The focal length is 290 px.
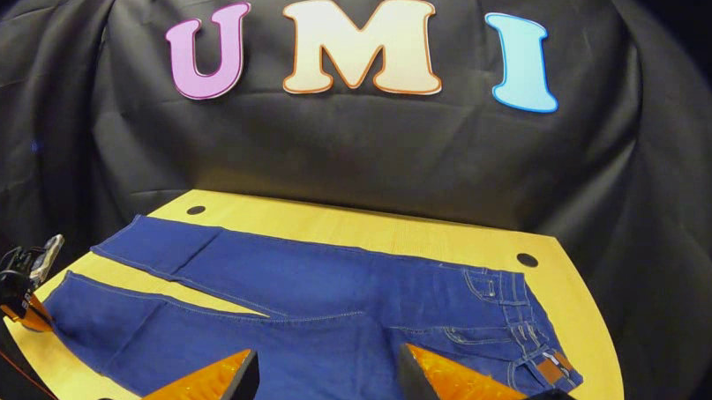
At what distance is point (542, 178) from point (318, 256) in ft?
1.97

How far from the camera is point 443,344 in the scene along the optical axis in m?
0.33

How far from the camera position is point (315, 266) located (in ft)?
1.61

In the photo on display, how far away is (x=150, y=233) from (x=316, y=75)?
57.5cm

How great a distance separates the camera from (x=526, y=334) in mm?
344

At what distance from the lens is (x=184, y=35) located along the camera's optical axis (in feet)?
1.80

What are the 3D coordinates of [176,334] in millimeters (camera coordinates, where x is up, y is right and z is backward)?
(-207, -248, -295)

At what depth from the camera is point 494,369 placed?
11.13 inches

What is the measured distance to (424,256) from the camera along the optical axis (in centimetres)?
55.8

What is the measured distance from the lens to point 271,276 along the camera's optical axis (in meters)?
0.45

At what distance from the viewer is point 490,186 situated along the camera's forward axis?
66.0cm

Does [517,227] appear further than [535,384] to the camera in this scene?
Yes

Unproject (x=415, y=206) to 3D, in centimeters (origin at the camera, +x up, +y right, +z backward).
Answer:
(-1.7, 15.2, -71.0)

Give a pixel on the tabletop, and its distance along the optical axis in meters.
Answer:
(379, 233), 0.635 meters

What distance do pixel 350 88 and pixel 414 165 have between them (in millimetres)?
251

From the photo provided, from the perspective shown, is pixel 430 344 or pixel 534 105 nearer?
pixel 430 344

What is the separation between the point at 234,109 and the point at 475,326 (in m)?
0.75

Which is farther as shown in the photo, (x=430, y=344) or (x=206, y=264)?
(x=206, y=264)
